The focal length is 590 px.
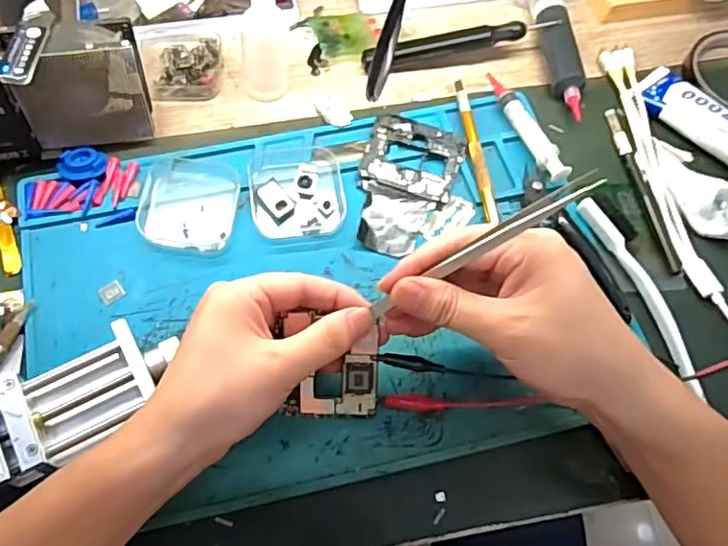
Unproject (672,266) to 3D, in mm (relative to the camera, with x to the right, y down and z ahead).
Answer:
(204, -4, 423)

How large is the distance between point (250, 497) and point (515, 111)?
326 mm

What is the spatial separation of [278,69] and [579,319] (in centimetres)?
28.1

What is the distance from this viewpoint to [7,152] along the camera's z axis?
14.92 inches

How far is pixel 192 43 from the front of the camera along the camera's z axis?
1.484ft

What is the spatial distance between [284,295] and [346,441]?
0.319 feet

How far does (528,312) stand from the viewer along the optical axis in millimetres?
290

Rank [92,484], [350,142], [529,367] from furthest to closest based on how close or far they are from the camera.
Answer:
[350,142] → [529,367] → [92,484]

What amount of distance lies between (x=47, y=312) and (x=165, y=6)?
277mm

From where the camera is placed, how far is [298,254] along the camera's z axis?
1.288ft

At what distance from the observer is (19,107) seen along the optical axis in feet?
1.18

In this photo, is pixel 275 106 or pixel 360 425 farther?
pixel 275 106

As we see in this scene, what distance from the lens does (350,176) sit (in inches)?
16.45

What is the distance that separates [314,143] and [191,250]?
12.0cm

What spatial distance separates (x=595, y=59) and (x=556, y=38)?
0.119 feet

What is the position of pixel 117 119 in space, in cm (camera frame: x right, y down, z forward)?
(-17.4, -10.8, 40.3)

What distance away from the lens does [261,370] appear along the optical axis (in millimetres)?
280

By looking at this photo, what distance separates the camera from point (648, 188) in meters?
0.45

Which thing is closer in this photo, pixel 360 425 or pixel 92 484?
pixel 92 484

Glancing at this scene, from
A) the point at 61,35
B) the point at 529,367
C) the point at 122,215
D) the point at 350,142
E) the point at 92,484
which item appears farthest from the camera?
the point at 350,142

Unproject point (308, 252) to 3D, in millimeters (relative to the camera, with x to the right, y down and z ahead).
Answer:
(-38, -13, 394)

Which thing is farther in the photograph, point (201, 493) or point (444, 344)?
point (444, 344)

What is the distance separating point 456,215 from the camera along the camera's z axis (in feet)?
1.38
